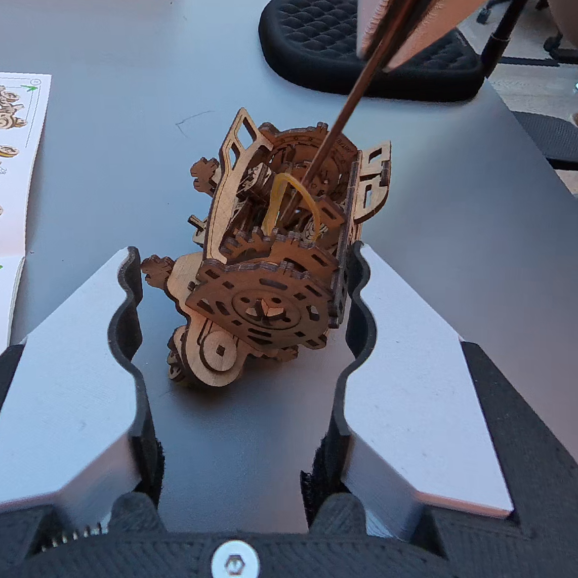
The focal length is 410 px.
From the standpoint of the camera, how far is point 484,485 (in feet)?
0.218

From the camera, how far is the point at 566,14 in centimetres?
30.4

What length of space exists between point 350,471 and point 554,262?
9.54 inches

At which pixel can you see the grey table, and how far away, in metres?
[88, 18], 0.300 metres

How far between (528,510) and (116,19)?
387 millimetres

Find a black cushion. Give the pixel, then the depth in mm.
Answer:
(319, 39), 315 mm

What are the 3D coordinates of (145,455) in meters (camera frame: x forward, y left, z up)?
(0.073, 0.027, -0.031)

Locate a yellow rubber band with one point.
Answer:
(293, 202)

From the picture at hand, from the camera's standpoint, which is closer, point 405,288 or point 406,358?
point 406,358

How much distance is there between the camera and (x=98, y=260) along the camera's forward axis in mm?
190

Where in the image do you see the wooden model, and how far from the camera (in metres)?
[261, 271], 0.123 metres

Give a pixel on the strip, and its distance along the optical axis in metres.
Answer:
[344, 115], 0.131 metres

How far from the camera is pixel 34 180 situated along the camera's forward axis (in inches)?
8.15

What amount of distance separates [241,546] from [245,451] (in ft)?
0.370

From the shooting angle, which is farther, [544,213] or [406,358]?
[544,213]

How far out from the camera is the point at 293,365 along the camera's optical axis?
18.5 centimetres

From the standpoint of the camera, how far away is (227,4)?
0.357 meters

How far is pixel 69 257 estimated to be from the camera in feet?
0.611

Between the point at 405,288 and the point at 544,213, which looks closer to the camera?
the point at 405,288

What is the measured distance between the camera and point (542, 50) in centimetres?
228.1

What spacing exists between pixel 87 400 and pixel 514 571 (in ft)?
0.232

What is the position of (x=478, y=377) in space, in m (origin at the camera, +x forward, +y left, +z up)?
(0.086, -0.037, -0.017)
